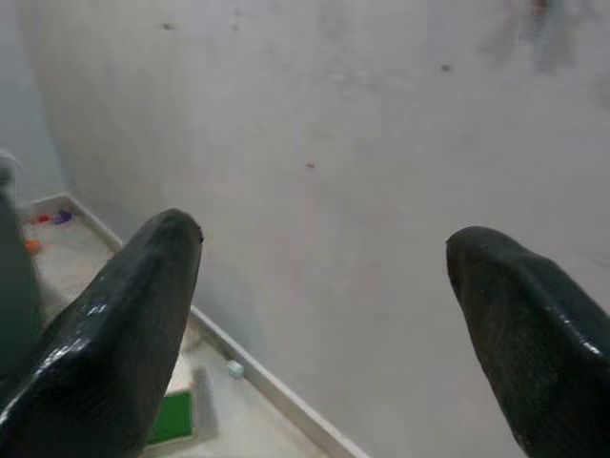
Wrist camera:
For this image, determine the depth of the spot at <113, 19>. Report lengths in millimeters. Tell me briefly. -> In camera coordinates, the spot at <113, 19> has a depth of 892 millimetres.
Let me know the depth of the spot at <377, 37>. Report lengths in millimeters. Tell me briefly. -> Along the camera's viewing axis, the spot at <377, 37> is 498 millimetres out.
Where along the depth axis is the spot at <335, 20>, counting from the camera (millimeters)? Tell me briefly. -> From the viewpoint of this photo, the spot at <335, 20> is 528 millimetres away.
